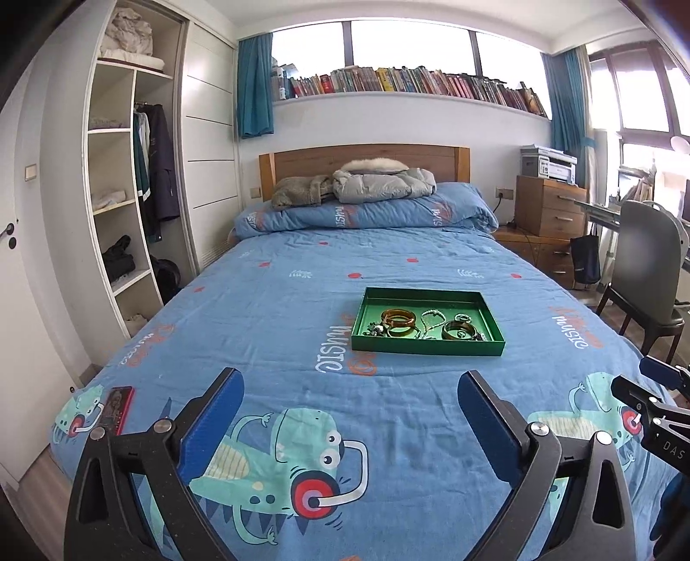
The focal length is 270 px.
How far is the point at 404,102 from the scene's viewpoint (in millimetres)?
1553

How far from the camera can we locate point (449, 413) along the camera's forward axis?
1.147ft

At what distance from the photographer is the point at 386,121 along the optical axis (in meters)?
1.629

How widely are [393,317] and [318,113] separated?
5.789 feet

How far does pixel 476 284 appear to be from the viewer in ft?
2.479

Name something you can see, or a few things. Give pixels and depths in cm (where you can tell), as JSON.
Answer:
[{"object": "green tray", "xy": [428, 343], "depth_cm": 46.7}, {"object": "bangles", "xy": [399, 318]}]

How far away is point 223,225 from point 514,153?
2.321 meters

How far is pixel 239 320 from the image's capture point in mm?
625

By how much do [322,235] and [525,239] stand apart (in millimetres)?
1375

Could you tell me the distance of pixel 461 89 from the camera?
1.454 metres

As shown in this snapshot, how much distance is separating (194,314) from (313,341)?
1.329ft

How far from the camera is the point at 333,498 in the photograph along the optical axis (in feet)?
0.832

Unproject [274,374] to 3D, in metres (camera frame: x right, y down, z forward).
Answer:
(-0.138, 0.145, 0.450)

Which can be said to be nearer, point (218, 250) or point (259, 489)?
point (259, 489)

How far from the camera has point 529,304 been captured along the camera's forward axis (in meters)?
0.614

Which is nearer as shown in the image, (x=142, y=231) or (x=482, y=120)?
(x=142, y=231)

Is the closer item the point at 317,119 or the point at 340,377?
the point at 340,377

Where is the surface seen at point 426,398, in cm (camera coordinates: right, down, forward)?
(11.8, 16.3, 38.2)
